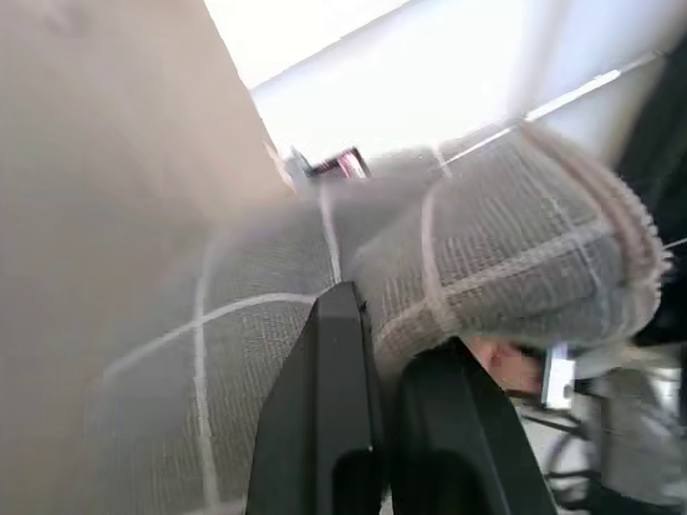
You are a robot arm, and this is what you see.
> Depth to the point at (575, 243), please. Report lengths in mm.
roughly 63 mm
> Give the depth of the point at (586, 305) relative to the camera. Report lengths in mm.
roughly 66 mm
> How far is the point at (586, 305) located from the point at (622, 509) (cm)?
roughly 34 cm
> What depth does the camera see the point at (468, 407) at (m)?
roughly 0.06 m
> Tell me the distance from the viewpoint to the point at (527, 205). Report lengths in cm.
roughly 7 cm
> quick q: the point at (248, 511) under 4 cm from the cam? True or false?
false
